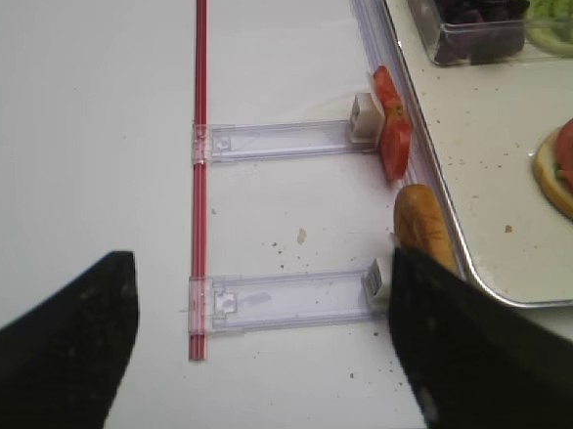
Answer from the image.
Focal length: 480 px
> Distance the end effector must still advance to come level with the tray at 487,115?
0.298 meters
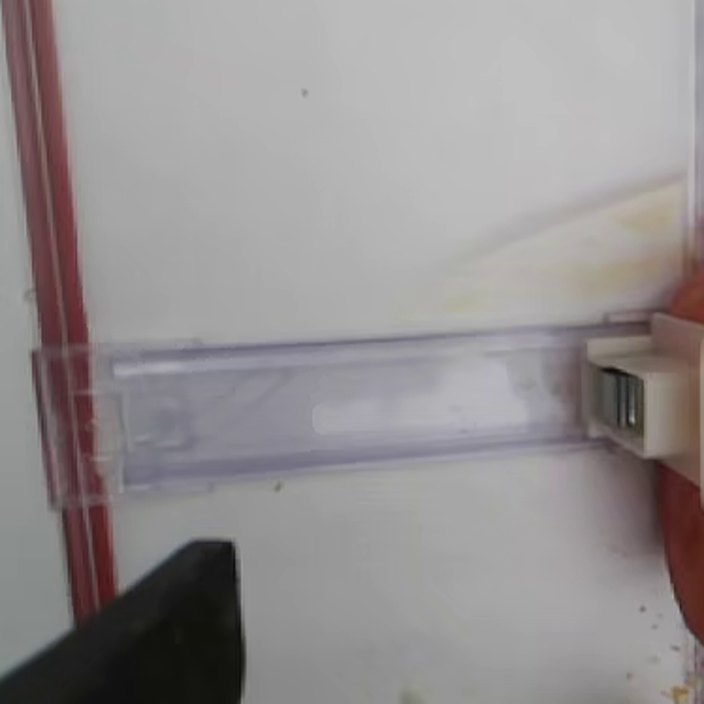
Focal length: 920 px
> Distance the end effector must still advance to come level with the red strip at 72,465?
0.102 meters
